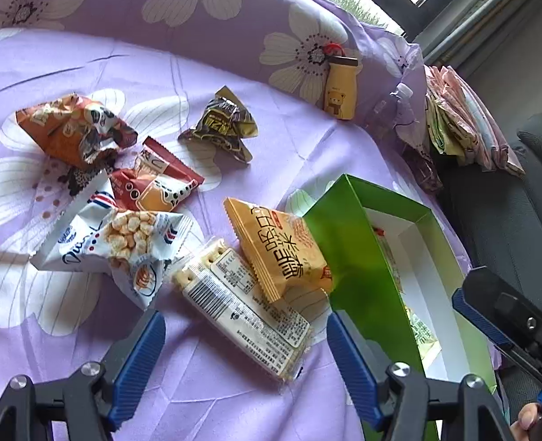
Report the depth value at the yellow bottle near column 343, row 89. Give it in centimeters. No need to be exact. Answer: about 52 cm
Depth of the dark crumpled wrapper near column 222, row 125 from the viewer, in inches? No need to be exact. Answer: about 10 in
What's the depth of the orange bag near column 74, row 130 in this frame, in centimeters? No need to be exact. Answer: about 16 cm
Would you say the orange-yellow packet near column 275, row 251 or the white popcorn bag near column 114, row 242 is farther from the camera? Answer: the orange-yellow packet
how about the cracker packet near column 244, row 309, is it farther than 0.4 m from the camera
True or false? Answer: false
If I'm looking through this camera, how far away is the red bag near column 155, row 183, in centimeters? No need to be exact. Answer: about 19 cm
